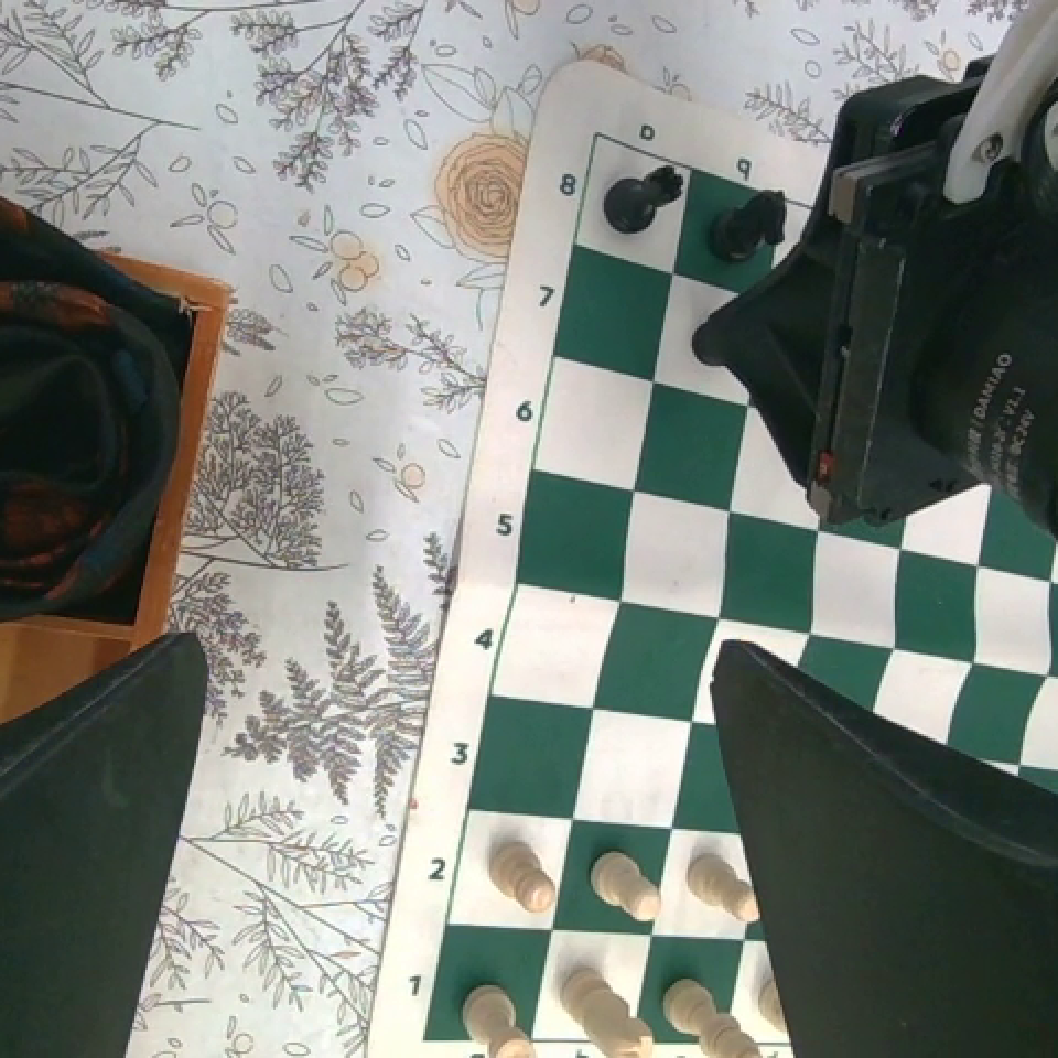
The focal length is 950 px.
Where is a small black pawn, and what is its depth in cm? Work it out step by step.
Position in the image: (638, 197)
Edges: (611, 225), (669, 168)
Apparent span = sqrt((669 - 611)**2 + (225 - 168)**2) = 81 px
Physical span ~ 2.5 cm
Distance from the camera = focal length * physical span / apparent span = 950 * 2.5 / 81 = 29.3 cm
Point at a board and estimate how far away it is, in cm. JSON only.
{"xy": [649, 552], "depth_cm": 31.6}
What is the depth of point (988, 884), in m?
0.07
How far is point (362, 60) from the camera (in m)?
0.29
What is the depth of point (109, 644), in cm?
26.4
